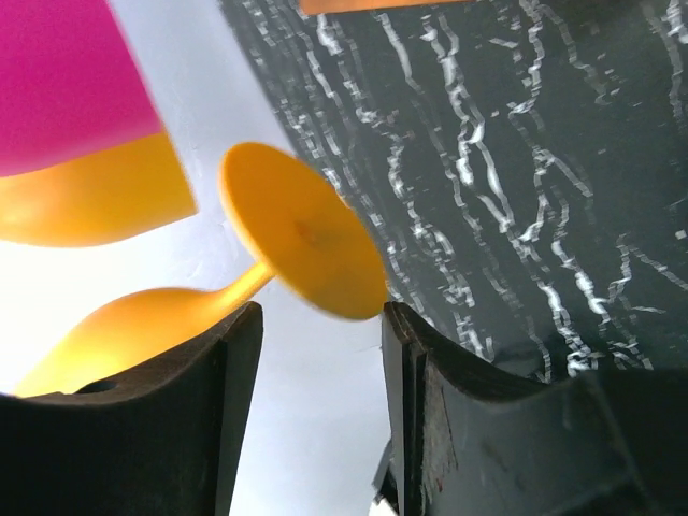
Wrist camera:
ok so the point at (186, 62) and the point at (191, 420), which one is further away from the camera in this shot
the point at (186, 62)
What's the depth to the point at (187, 370)?
0.083 meters
Which is at a greater distance from the camera, the point at (358, 407) or the point at (604, 91)?
the point at (358, 407)
